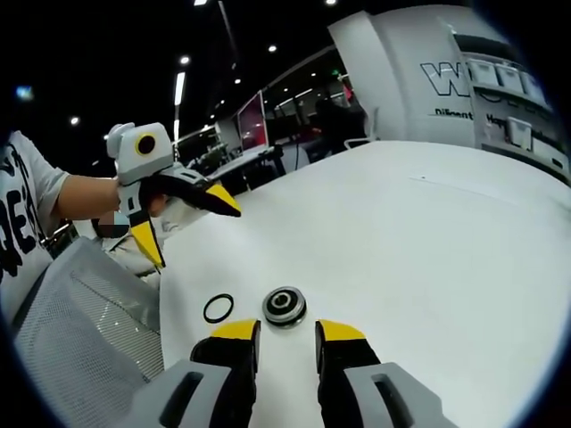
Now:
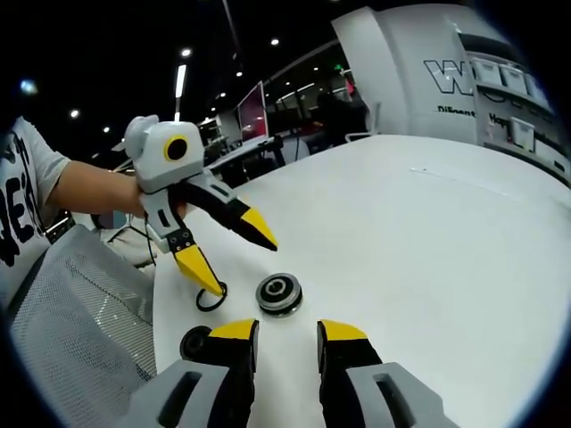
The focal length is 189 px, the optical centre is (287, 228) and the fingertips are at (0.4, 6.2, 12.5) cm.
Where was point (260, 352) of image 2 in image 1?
[262, 355]
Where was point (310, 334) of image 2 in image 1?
[313, 343]
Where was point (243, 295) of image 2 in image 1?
[249, 307]
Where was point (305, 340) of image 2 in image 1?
[308, 348]
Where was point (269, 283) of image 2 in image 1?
[275, 297]
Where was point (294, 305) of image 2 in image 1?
[299, 317]
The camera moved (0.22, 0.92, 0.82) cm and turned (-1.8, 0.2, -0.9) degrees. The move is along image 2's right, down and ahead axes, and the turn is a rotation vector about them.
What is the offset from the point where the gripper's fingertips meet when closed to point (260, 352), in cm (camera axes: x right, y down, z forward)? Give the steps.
Same point in image 1: (262, 355)
Lens distortion: too large to triangulate
Estimated depth ≈ 13.0 cm
Right of the camera ≈ -2.2 cm
Down from the camera ≈ 10.3 cm
Offset = (right, down, depth) − fingertips = (-2.2, 10.3, 13.0) − (0.4, 6.2, 12.5) = (-2.6, 4.1, 0.5) cm
Between the fingers? no
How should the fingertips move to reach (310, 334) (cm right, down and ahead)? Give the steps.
Same point in image 1: (313, 343)
Lens distortion: too large to triangulate
Estimated depth ≈ 13.6 cm
Right of the camera ≈ 1.9 cm
Down from the camera ≈ 8.7 cm
Offset = (right, down, depth) − fingertips = (1.9, 8.7, 13.6) − (0.4, 6.2, 12.5) = (1.5, 2.5, 1.1) cm
Between the fingers? no
